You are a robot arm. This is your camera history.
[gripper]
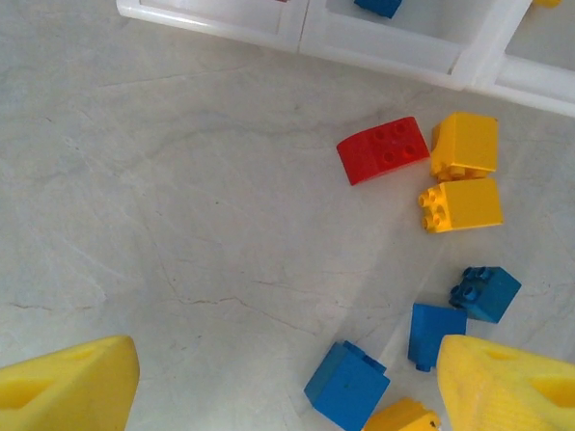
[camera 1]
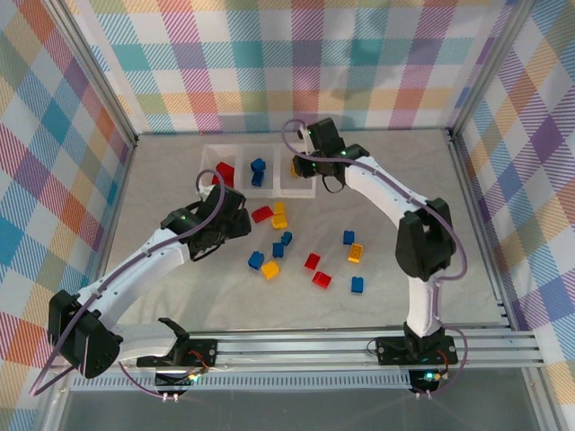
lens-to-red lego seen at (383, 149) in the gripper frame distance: 26.0cm
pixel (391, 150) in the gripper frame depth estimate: 26.0cm
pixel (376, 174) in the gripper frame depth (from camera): 25.9cm
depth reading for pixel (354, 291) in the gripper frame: 26.2cm
